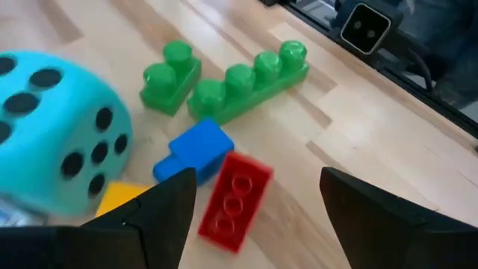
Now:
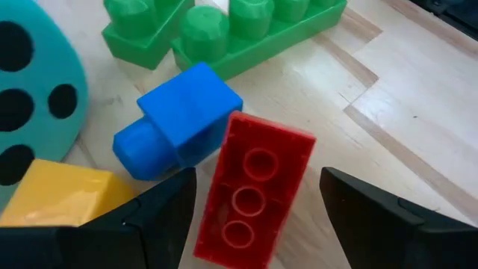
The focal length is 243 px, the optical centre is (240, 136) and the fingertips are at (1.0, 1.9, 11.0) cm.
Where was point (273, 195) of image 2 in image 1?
[248, 203]
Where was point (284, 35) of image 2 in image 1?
[264, 92]
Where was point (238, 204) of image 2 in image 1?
[227, 208]
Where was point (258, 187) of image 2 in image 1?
[240, 199]
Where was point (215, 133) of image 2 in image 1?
[217, 164]
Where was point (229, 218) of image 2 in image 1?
[221, 217]
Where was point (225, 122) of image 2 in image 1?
[223, 156]
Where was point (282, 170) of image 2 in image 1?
[253, 189]
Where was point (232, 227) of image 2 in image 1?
[222, 222]
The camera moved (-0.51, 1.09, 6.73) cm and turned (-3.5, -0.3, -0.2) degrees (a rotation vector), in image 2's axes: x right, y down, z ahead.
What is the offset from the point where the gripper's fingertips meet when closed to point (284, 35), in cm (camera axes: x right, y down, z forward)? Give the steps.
In image 1: (264, 92)
Lens distortion: small
Without the rotation = (264, 92) rotated by (3.5, 0.3, 0.2) degrees = (266, 77)
Disparity in y = 77 - 35 = 42 px
Pixels from centre = 77 - 136 = -59 px
Depth = (focal length * move down - pixels from centre * move ahead) / disparity = (243 * 1.09 - (-59) * 6.73) / 42 = (264.87 - (-397.07)) / 42 = 661.94 / 42 = 15.8 cm
Right of the camera = (x - centre x) * depth / focal length = (284 - 240) * 15.8 / 243 = 2.9 cm
Down from the camera = (y - centre y) * depth / focal length = (35 - 136) * 15.8 / 243 = -6.6 cm
Offset = (right, down, depth) - fingertips = (2.9, -6.6, 15.8) - (1.0, 1.9, 11.0) = (1.9, -8.5, 4.8) cm
Between the fingers? no
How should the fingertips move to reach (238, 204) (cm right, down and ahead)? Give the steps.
In image 1: (227, 208)
Lens distortion: small
Without the rotation = (227, 208) rotated by (3.5, 0.3, 0.2) degrees = (228, 192)
Disparity in y = 192 - 204 = -12 px
Pixels from centre = 192 - 136 = 56 px
Depth = (focal length * move down - pixels from centre * move ahead) / disparity = (243 * 1.09 - 56 * 6.73) / (-12) = (264.87 - 376.88) / (-12) = -112.01 / (-12) = 9.3 cm
Right of the camera = (x - centre x) * depth / focal length = (238 - 240) * 9.3 / 243 = -0.1 cm
Down from the camera = (y - centre y) * depth / focal length = (204 - 136) * 9.3 / 243 = 2.6 cm
Offset = (right, down, depth) - fingertips = (-0.1, 2.6, 9.3) - (1.0, 1.9, 11.0) = (-1.1, 0.7, -1.7) cm
Between the fingers? yes
